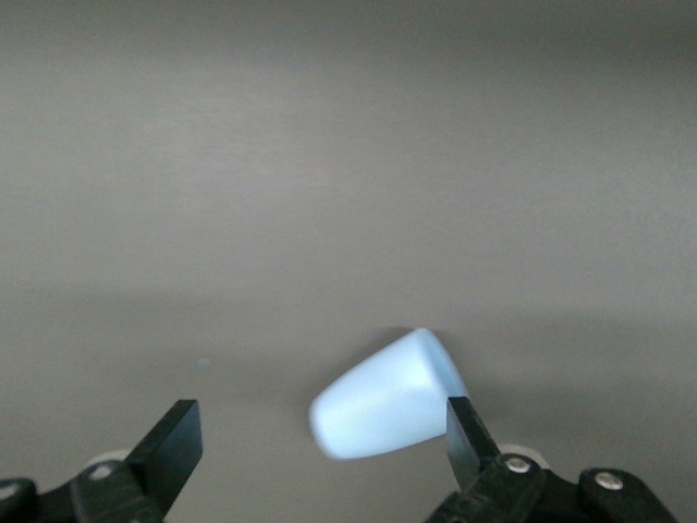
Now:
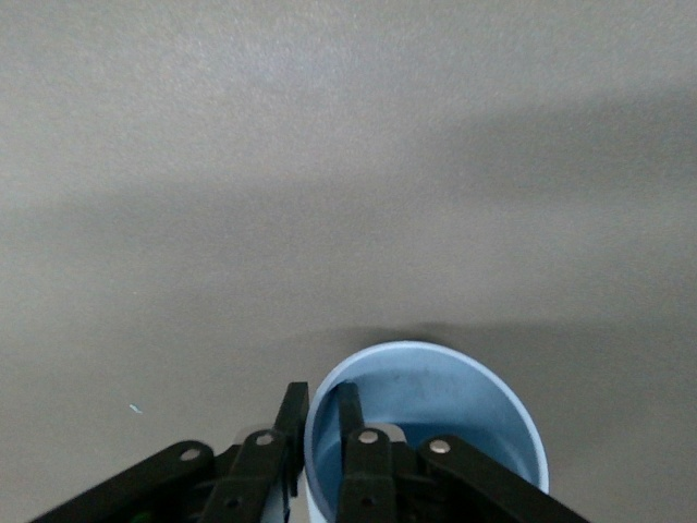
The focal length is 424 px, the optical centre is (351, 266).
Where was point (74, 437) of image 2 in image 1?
[150, 383]
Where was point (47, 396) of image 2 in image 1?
[145, 349]
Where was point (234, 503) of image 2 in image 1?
on the gripper
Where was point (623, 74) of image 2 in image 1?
[499, 232]
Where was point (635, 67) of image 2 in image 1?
[504, 230]
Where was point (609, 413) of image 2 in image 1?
[485, 392]
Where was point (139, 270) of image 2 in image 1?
[250, 276]
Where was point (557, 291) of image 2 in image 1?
[466, 321]
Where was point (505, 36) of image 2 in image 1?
[457, 207]
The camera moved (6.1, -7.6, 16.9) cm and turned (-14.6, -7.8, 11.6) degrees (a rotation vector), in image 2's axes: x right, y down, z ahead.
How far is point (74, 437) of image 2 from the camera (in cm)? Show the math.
Match in image 1: (150, 383)
Lens distortion: small
Corrected for the turn = (150, 383) rotated by (14.6, 7.8, -11.6) degrees = (238, 298)
Disparity in x = 238 - 74 = 164 px
Pixels from centre = 238 - 351 = -113 px
Depth = (focal length * move right - pixels from centre * move ahead) / disparity = (424 * 6.1 - (-113) * 16.9) / 164 = (2586.4 - (-1909.7)) / 164 = 4496.1 / 164 = 27.4 cm
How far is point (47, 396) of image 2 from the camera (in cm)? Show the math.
Match in image 1: (145, 349)
Lens distortion: small
Corrected for the turn = (145, 349) rotated by (14.6, 7.8, -11.6) degrees = (225, 270)
Disparity in x = 225 - 47 = 178 px
Pixels from centre = 225 - 351 = -126 px
Depth = (focal length * move right - pixels from centre * move ahead) / disparity = (424 * 6.1 - (-126) * 16.9) / 178 = (2586.4 - (-2129.4)) / 178 = 4715.8 / 178 = 26.5 cm
